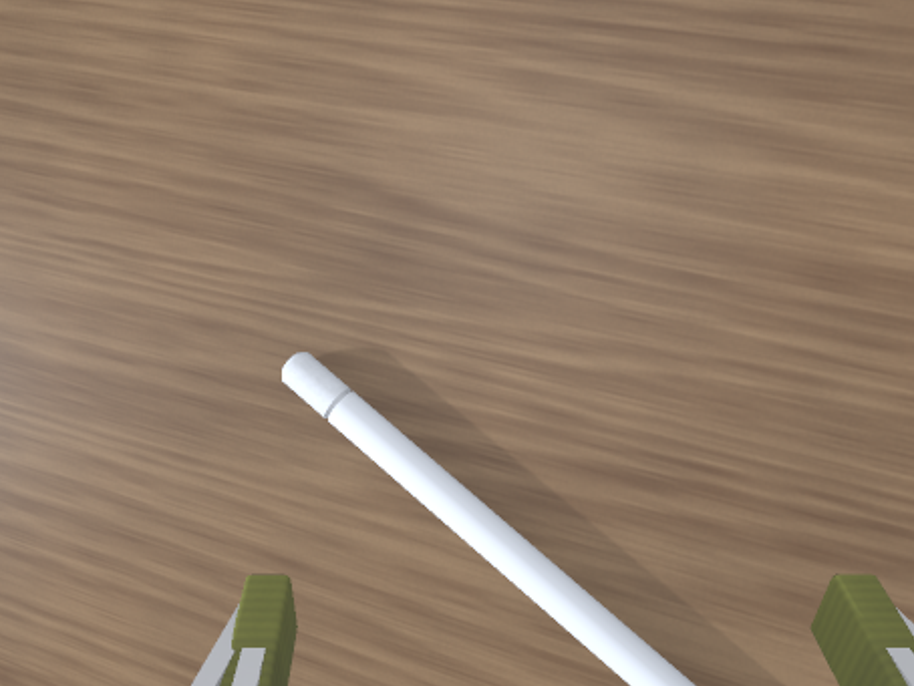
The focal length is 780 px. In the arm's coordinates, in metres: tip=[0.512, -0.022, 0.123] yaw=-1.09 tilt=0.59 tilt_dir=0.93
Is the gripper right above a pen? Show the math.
Pen: pixel (568, 602)
Where the gripper would land: (578, 542)
Gap right in the picture ≈ -0.001 m
Gap up in the picture ≈ -0.010 m
Picture right, in the arm's axes = (cos(yaw), sin(yaw)) = (cos(-1.09), sin(-1.09)) = (0.462, -0.887)
Picture up, in the arm's axes = (-sin(yaw), cos(yaw)) = (0.887, 0.462)
Move = gap right × picture right + gap up × picture up = -0.001 × (0.462, -0.887) + (-0.010) × (0.887, 0.462) = (-0.009, -0.004) m
Goal = tip + move = (0.512, -0.022) + (-0.009, -0.004) = (0.503, -0.026) m
Distance to move = √((-0.009)² + (-0.004)²) = 0.010 m
Lined up (within 0.02 m)? 0.010 < 0.02, so yes
